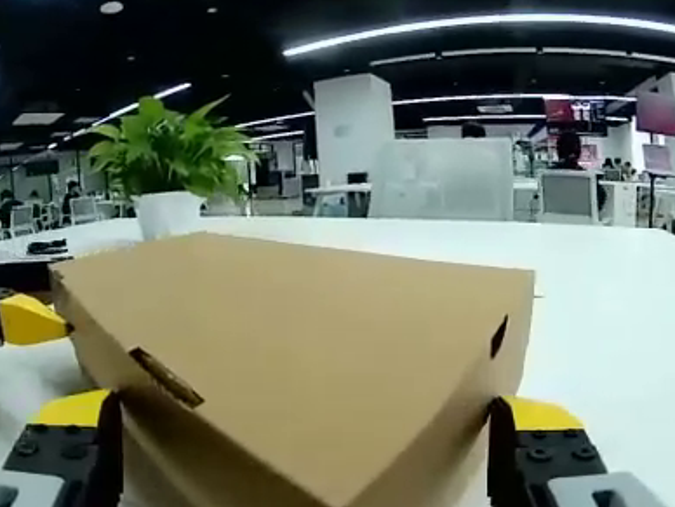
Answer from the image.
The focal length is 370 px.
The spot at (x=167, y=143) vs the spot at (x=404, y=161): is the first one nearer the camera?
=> Yes
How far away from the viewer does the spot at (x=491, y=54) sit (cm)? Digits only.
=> 415.3
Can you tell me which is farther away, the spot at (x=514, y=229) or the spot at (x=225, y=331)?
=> spot at (x=514, y=229)
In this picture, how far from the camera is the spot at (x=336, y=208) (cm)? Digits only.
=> 439.1
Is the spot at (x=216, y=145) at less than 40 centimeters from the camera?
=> No
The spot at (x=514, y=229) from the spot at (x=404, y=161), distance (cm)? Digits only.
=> 44.8
